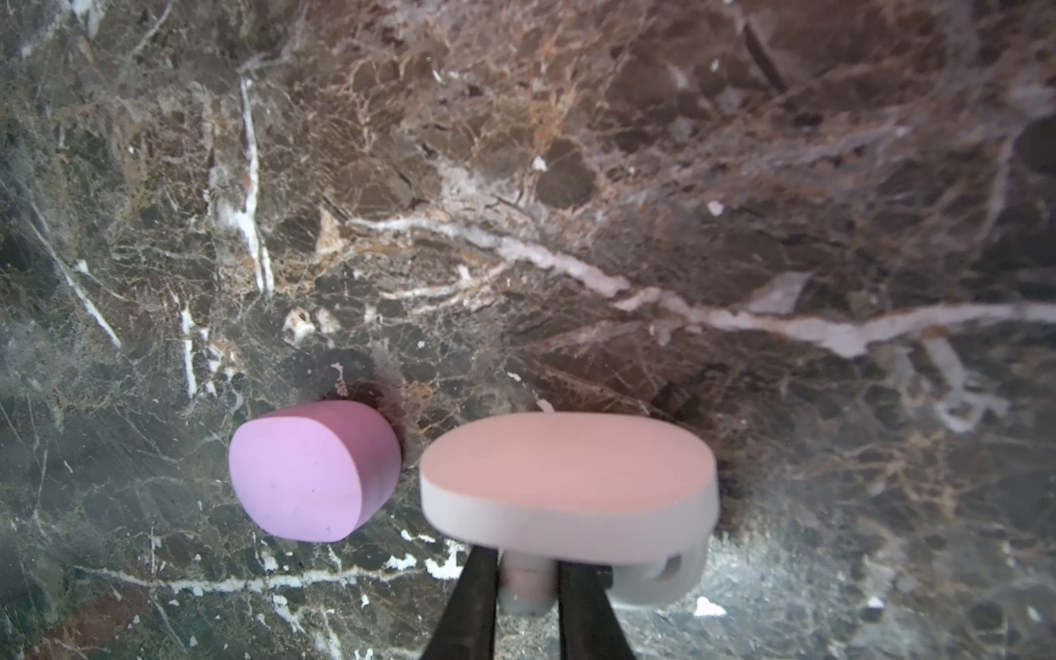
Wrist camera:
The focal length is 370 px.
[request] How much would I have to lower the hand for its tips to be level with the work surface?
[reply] Around 2.5 cm
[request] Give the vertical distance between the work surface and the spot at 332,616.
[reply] Around 0.0 cm
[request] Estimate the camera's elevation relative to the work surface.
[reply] Around 10.4 cm
